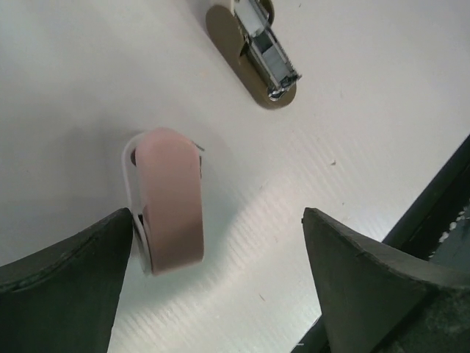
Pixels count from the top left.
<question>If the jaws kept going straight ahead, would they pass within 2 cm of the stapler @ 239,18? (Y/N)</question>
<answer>N</answer>
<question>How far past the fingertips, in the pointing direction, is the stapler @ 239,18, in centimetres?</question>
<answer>8.1 cm</answer>
